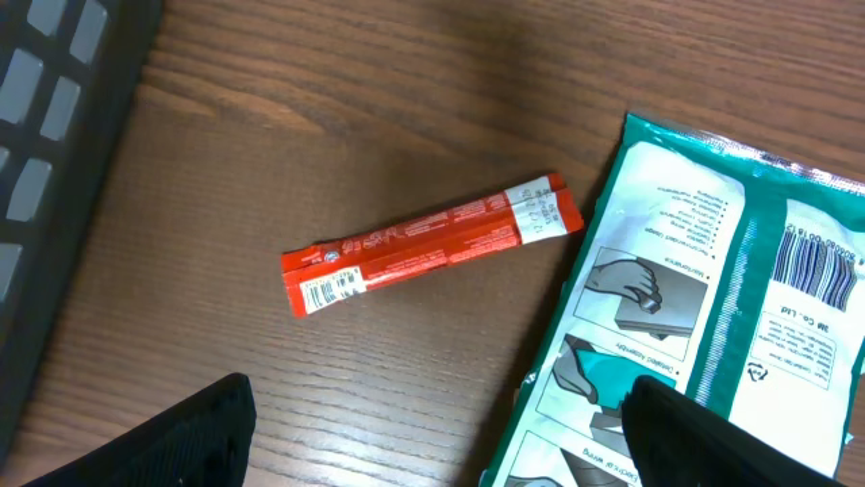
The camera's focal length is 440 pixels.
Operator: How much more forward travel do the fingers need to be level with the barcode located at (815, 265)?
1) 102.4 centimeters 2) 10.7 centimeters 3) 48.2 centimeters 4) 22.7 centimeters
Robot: 2
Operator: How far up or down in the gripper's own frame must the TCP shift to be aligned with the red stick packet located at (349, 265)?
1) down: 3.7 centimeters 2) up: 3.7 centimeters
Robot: 1
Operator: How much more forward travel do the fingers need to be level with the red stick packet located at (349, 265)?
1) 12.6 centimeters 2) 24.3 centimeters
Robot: 1
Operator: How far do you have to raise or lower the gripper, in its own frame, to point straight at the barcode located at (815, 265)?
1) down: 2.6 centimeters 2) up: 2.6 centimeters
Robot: 1
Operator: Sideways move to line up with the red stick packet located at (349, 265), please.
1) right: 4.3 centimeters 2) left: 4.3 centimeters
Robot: 2
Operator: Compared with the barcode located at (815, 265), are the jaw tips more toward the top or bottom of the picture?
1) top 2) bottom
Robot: 2
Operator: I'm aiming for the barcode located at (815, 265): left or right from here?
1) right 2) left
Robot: 1
